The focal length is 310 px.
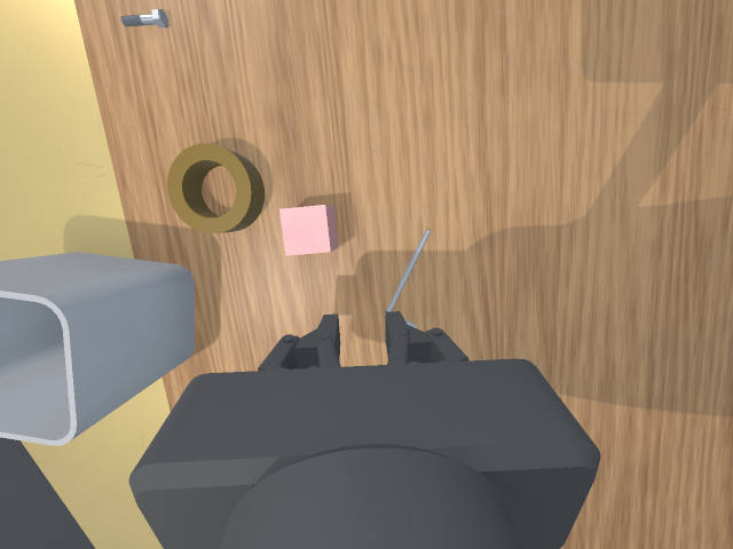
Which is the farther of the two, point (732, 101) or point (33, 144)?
point (33, 144)

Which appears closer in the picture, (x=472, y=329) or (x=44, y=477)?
(x=472, y=329)

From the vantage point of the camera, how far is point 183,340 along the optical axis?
203 mm

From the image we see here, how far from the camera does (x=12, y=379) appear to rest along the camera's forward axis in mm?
176

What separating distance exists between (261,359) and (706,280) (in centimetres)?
27.9

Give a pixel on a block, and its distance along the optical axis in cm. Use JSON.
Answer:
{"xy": [309, 229], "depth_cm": 16.9}

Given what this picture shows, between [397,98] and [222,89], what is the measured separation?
104 millimetres

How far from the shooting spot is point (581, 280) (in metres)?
0.187

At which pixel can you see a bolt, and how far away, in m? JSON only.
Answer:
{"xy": [147, 20], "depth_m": 0.174}

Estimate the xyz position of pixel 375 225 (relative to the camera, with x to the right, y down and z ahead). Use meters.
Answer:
(0.005, -0.030, 0.191)

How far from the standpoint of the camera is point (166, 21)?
0.177m

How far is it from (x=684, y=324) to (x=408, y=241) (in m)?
0.173

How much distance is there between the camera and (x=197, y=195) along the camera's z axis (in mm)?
191

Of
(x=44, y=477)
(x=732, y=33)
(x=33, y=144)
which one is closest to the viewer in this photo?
(x=732, y=33)

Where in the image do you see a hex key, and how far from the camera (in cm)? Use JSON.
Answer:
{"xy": [407, 275], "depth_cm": 19.2}

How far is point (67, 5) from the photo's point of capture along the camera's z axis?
183 millimetres

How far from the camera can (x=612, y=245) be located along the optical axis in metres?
0.182

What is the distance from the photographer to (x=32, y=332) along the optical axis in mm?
197

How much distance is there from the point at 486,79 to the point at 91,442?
37.4 centimetres

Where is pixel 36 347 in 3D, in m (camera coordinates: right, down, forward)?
(-0.213, 0.047, 0.200)

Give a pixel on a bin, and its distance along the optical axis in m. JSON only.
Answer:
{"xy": [102, 335], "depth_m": 0.143}
